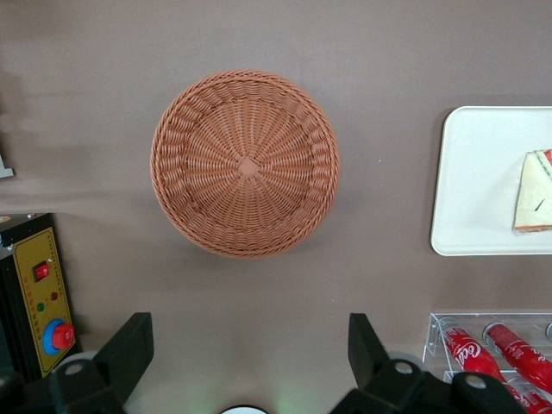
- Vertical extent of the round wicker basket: 0.056 m
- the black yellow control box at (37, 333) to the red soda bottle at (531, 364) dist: 0.810 m
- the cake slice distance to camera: 0.568 m
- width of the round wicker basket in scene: 0.290 m
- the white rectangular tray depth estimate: 0.578 m
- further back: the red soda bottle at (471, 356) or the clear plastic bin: the clear plastic bin
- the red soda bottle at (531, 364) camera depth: 0.562 m
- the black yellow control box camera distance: 0.524 m
